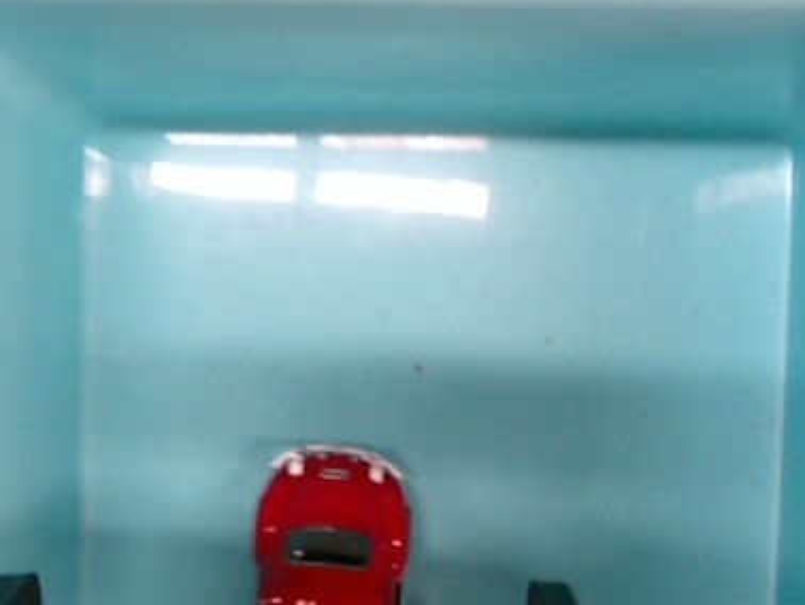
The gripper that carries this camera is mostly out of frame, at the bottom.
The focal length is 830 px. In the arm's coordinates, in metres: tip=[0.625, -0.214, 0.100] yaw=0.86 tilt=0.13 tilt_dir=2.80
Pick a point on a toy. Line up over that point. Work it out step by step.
Toy: at (333, 520)
Spot straight below the gripper: (317, 512)
Offset right in the picture: about 0.004 m
Offset up in the picture: about -0.002 m
Picture right, in the arm's axes = (cos(yaw), sin(yaw)) = (cos(0.86), sin(0.86)) = (0.652, 0.758)
Picture up, in the arm's axes = (-sin(yaw), cos(yaw)) = (-0.758, 0.652)
Move = offset right * picture right + offset up * picture up = 0.004 * (0.652, 0.758) + (-0.002) * (-0.758, 0.652) = (0.004, 0.002) m
Target = tip + move = (0.625, -0.214) + (0.004, 0.002) = (0.629, -0.212) m
Length of the move = sqrt(0.004^2 + 0.002^2) = 0.004 m
Already lined up (within 0.02 m)? 0.004 < 0.02, so yes
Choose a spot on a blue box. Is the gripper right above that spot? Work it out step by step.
Blue box: at (646, 256)
Spot straight below the gripper: (317, 512)
Offset right in the picture: about 0.101 m
Offset up in the picture: about 0.073 m
Picture right, in the arm's axes = (cos(yaw), sin(yaw)) = (cos(0.86), sin(0.86)) = (0.652, 0.758)
Picture up, in the arm's axes = (-sin(yaw), cos(yaw)) = (-0.758, 0.652)
Move = offset right * picture right + offset up * picture up = 0.101 * (0.652, 0.758) + 0.073 * (-0.758, 0.652) = (0.011, 0.124) m
Target = tip + move = (0.625, -0.214) + (0.011, 0.124) = (0.636, -0.090) m
Length of the move = sqrt(0.011^2 + 0.124^2) = 0.124 m
Lined up (within 0.02 m)? 0.124 >= 0.02, so no
